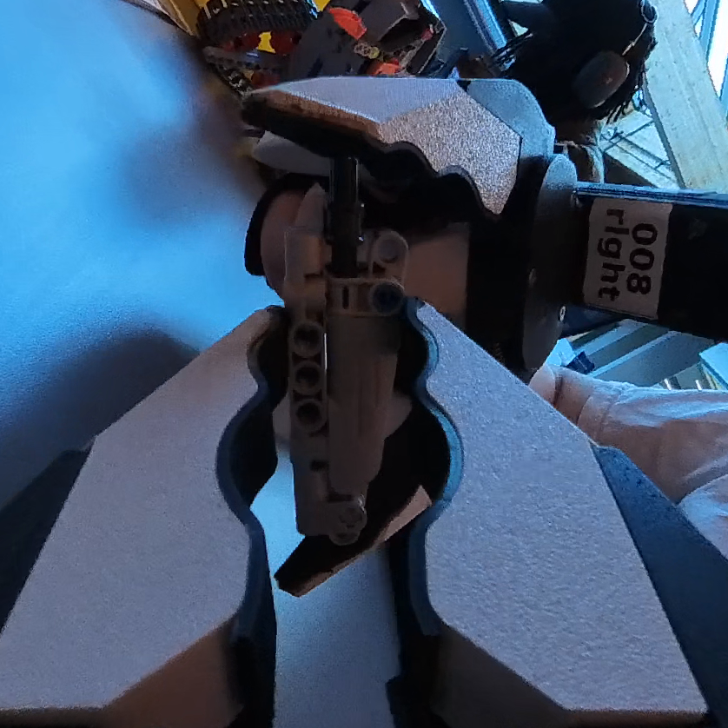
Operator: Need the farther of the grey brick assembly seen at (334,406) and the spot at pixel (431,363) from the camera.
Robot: That's the grey brick assembly seen at (334,406).
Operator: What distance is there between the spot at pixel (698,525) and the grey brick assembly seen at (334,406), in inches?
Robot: About 11.8 in.
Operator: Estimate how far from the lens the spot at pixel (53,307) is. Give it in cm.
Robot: It's roughly 18.7 cm from the lens.
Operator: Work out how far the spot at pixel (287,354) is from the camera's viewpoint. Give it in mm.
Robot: I'd estimate 131 mm.
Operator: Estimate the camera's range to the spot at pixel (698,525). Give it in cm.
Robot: 36.6 cm.
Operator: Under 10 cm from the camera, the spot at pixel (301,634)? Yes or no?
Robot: No.
